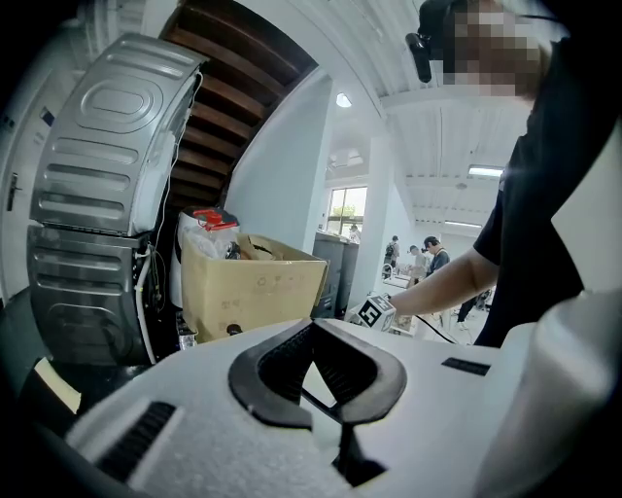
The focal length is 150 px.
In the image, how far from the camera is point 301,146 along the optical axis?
3.283 feet

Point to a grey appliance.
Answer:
(108, 195)

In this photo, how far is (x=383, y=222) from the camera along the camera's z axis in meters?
1.37

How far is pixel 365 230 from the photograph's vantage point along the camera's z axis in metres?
1.48

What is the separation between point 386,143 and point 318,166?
1.17 metres

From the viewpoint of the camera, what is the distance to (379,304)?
323mm

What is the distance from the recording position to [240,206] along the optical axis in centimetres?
163.7

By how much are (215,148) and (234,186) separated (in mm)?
669

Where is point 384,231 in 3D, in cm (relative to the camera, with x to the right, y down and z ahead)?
(73.6, -15.1, 136.9)

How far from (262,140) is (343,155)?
5.579ft

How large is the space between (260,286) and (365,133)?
250.2cm

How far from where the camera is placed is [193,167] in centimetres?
142.0

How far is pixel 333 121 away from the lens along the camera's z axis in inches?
36.64

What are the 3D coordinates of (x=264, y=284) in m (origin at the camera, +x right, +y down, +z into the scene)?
(-0.148, 0.124, 0.453)

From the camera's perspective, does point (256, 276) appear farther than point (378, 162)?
No

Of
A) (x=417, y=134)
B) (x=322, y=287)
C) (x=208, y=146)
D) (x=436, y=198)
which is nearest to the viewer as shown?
(x=322, y=287)

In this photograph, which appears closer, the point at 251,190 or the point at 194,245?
the point at 194,245

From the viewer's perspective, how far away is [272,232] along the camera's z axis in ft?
3.63
